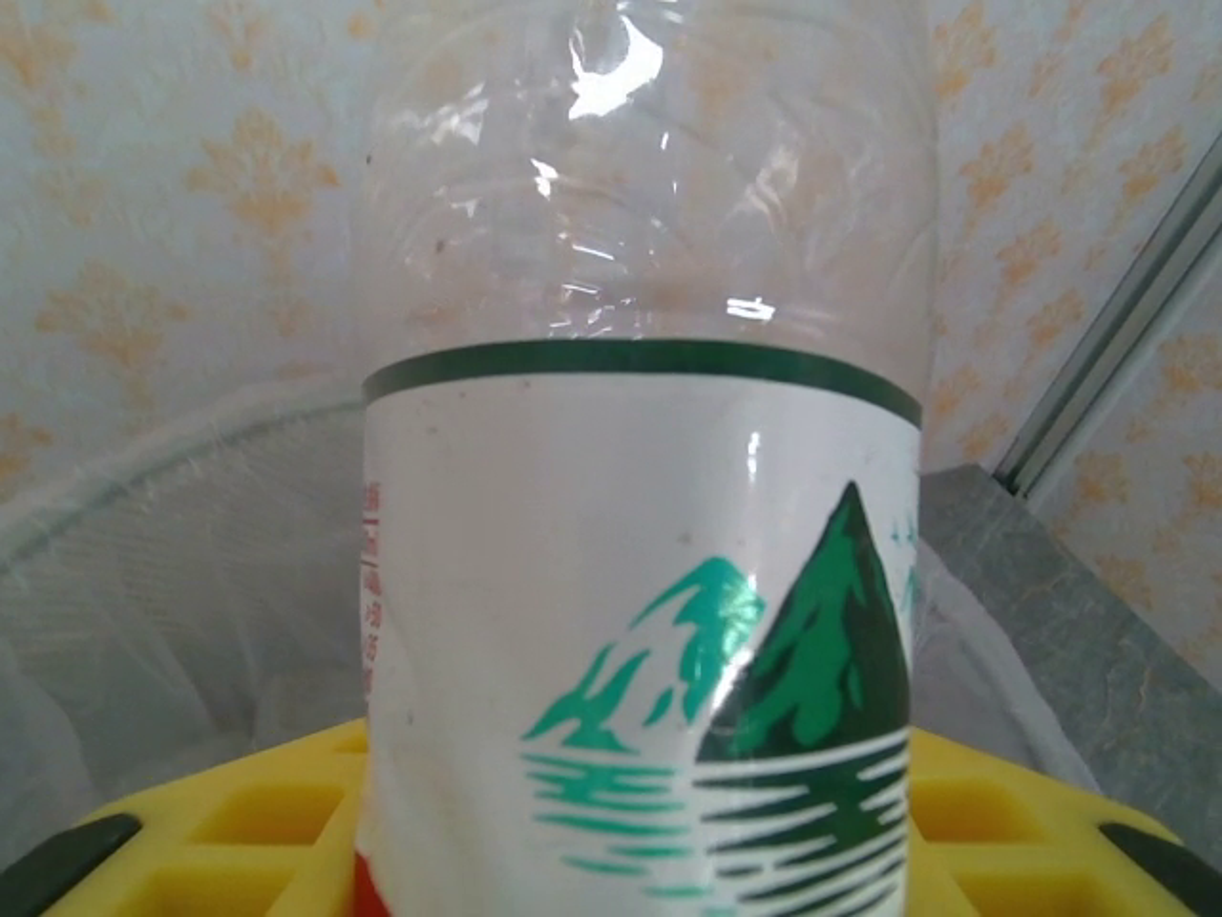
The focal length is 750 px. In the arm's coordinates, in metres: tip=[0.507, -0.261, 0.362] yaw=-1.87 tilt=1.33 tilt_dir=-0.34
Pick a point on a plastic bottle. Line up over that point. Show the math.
Plastic bottle: pixel (718, 696)
Spot straight below the gripper: (611, 738)
Error right in the picture ≈ 0.000 m
Error up in the picture ≈ -0.021 m, ignoring height (the point only appears above the landing spot because of the viewpoint)
Picture right, in the arm's axes = (cos(yaw), sin(yaw)) = (cos(-1.87), sin(-1.87)) = (-0.295, -0.956)
Picture up, in the arm's axes = (-sin(yaw), cos(yaw)) = (0.956, -0.295)
Move = error right * picture right + error up * picture up = 0.000 * (-0.295, -0.956) + (-0.021) * (0.956, -0.295) = (-0.020, 0.006) m
Target = tip + move = (0.507, -0.261) + (-0.020, 0.006) = (0.487, -0.255) m
Length of the move = sqrt((-0.020)^2 + 0.006^2) = 0.021 m
Lined up already (within 0.02 m)? 0.021 >= 0.02, so no
